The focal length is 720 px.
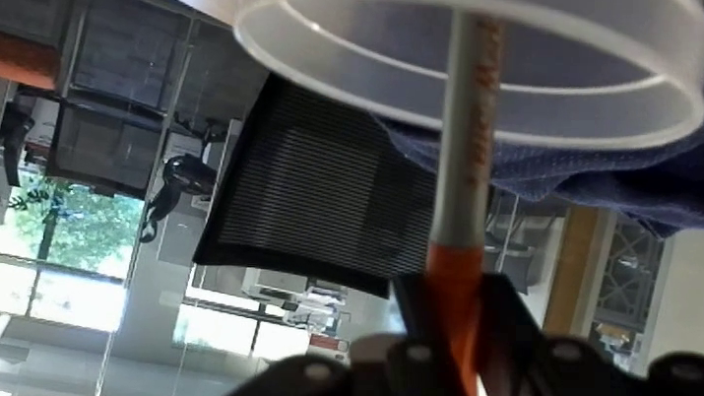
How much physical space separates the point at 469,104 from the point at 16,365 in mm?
5418

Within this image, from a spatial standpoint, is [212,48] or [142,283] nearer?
[212,48]

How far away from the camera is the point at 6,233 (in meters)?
4.913

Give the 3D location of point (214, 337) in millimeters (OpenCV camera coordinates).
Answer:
(-1005, 1015, 5169)

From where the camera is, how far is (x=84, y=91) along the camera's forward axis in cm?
390.4

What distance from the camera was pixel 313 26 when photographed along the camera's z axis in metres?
0.179

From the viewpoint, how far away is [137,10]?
3833 mm

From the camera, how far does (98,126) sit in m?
3.936

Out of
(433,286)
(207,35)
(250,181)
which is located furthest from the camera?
(207,35)

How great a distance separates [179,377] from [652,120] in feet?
17.765

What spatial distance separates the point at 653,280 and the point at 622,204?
497.7 centimetres

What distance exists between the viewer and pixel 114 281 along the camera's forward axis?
5135mm

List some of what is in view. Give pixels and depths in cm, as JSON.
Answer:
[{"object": "orange pen", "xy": [461, 180], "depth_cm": 15.8}]

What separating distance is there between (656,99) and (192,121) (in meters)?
4.153

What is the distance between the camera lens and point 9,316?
512.3cm

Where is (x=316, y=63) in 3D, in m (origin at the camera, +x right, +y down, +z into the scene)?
(-0.009, -0.034, 0.183)

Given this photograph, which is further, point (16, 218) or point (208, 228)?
point (16, 218)

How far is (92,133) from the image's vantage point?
3931 mm
